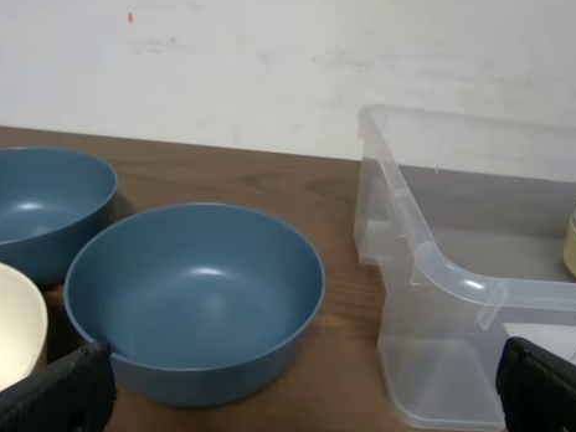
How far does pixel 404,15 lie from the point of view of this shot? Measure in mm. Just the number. 509
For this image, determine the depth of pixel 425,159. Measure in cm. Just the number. 41.9
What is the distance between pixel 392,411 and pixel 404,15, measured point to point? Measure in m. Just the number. 0.464
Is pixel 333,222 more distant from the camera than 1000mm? No
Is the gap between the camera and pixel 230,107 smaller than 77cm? Yes
